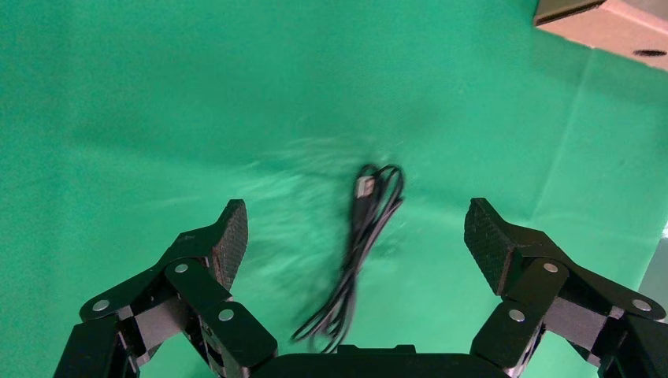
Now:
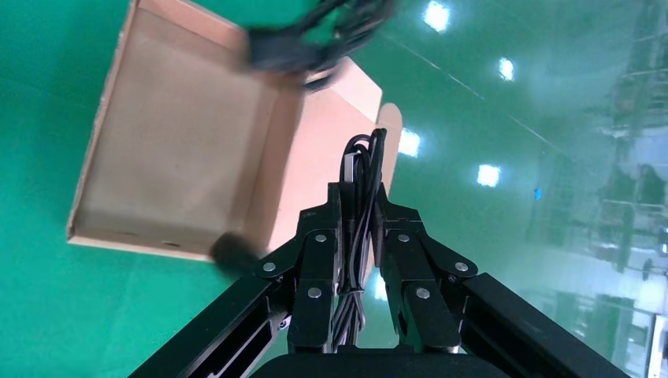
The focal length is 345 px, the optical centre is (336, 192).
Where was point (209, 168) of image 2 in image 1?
out of view
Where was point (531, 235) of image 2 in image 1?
out of view
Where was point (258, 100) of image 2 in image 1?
out of view
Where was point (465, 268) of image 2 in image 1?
on the gripper
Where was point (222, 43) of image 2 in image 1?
out of view
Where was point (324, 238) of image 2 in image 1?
on the gripper
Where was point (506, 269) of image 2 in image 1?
out of view
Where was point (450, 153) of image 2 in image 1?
out of view
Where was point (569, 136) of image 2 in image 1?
out of view
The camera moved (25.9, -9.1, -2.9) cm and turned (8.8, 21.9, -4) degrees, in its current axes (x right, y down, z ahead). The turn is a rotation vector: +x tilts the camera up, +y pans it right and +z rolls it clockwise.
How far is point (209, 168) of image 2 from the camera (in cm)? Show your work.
Same point in image 1: out of view, so can't triangulate
Depth ≈ 37.6 cm
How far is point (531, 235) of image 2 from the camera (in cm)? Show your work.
Same point in image 1: out of view, so can't triangulate
Depth ≈ 83.1 cm
